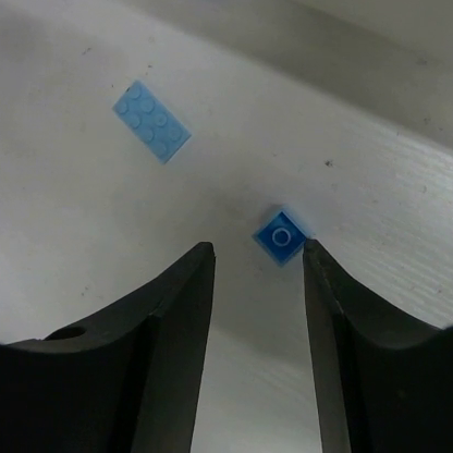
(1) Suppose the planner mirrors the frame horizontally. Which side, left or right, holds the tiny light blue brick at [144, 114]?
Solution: right
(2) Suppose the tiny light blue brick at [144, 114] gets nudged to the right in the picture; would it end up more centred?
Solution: yes
